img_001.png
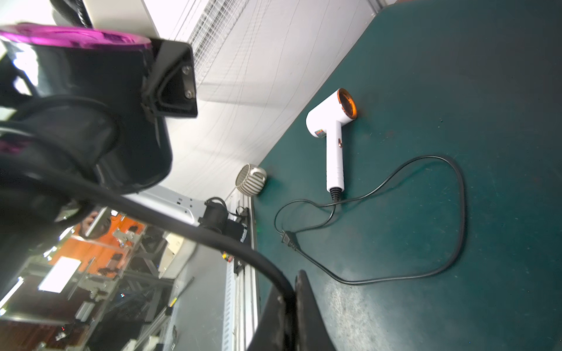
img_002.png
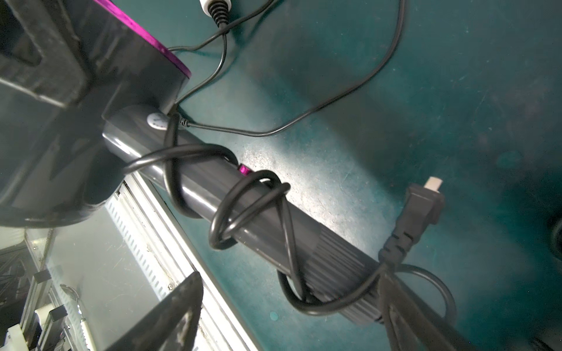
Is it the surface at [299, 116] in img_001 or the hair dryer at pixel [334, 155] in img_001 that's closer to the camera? the hair dryer at pixel [334, 155] in img_001
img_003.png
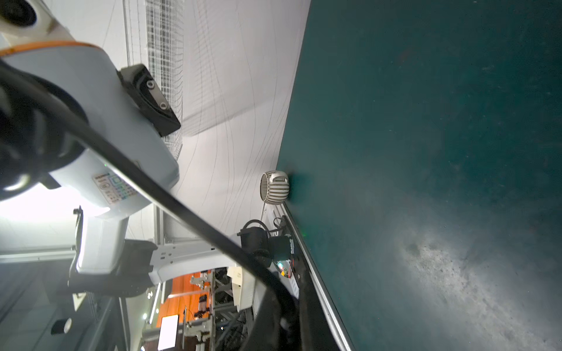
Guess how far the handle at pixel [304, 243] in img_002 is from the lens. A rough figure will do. about 10 cm
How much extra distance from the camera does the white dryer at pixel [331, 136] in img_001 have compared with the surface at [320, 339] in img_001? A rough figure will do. about 39 cm
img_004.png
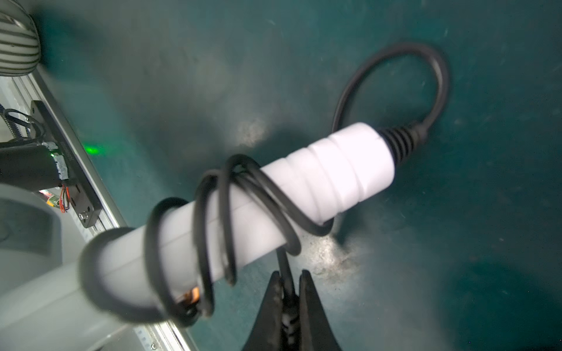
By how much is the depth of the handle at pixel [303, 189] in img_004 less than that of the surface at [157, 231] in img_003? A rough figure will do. 65 cm
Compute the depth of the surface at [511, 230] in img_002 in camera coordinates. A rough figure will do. about 16 cm
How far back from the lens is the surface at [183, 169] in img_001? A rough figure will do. about 80 cm
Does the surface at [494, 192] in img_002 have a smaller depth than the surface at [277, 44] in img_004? no
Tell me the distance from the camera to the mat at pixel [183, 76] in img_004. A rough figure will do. about 18 cm
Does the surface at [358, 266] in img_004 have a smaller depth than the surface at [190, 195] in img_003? yes
